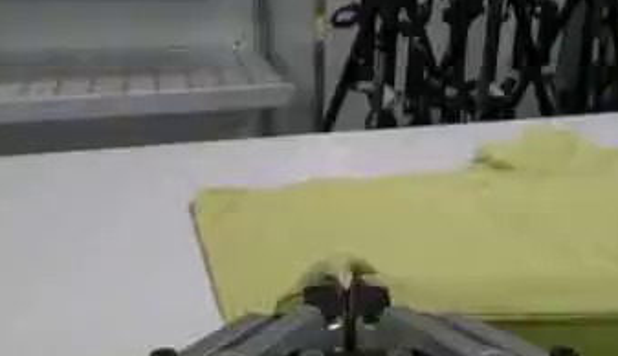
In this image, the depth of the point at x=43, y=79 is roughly 1112 millimeters.
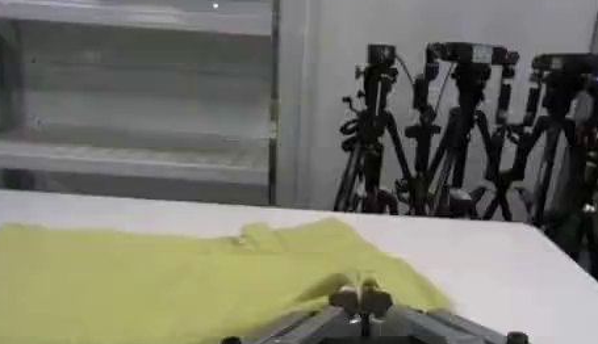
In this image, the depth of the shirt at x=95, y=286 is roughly 432 millimeters.
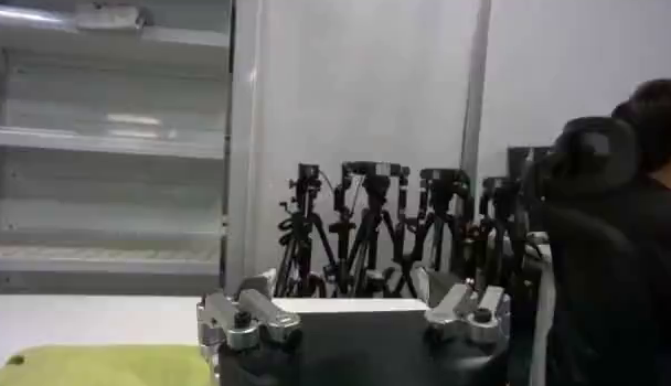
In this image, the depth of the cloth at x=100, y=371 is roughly 430 millimeters.
